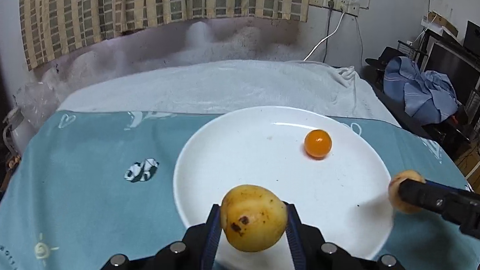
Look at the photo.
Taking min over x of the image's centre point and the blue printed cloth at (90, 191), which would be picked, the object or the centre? the object
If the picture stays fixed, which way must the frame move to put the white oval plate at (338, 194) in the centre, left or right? right
